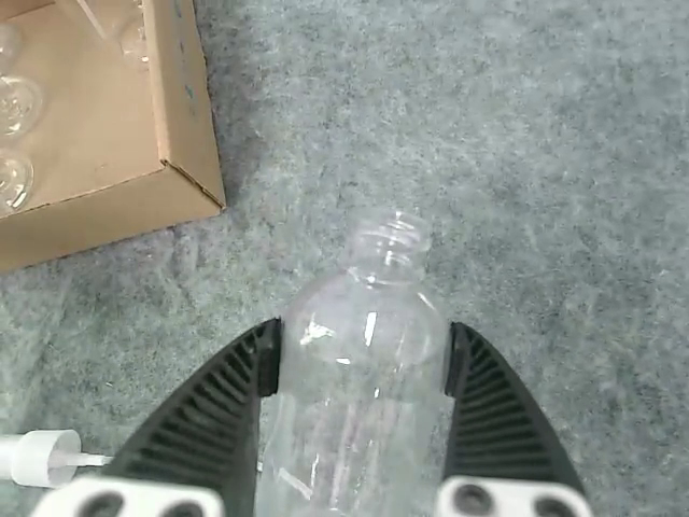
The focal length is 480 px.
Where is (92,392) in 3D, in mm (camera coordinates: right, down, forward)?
(-124, 63, 230)

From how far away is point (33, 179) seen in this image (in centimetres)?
26.4

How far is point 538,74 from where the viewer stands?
0.248 m

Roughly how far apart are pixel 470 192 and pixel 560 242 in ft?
0.154

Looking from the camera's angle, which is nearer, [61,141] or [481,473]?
[481,473]

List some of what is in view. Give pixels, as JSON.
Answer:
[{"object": "clear bottle", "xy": [371, 357]}, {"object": "uncapped bottle", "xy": [393, 242]}]

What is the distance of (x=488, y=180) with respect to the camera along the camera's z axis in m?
0.235

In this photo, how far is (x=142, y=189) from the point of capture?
204 millimetres

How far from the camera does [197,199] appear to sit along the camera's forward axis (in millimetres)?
227

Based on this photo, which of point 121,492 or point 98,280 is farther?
point 98,280

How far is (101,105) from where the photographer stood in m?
0.271

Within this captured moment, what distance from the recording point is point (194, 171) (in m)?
0.215

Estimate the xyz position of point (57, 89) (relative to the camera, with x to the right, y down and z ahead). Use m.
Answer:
(-0.171, -0.097, 0.279)

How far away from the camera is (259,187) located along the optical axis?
0.251 meters

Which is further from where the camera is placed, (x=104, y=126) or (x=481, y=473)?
(x=104, y=126)

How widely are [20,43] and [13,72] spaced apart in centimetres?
2.1

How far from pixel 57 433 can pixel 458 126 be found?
0.760ft
